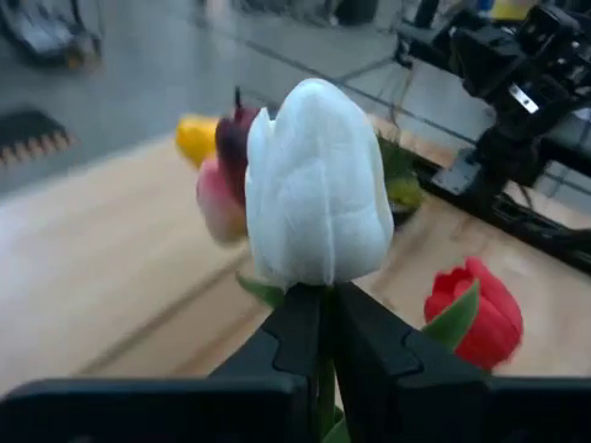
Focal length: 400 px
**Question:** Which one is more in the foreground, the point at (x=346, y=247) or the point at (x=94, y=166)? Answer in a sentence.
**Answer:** The point at (x=346, y=247) sits closer.

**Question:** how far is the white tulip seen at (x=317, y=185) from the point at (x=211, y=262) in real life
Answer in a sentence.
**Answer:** It comes to 275 mm.

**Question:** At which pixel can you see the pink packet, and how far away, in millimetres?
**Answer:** I can't spot any pink packet.

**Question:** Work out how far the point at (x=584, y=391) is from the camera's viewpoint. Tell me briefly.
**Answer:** 35 mm.

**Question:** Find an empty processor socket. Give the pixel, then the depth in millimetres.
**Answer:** I can't find the empty processor socket in this picture.

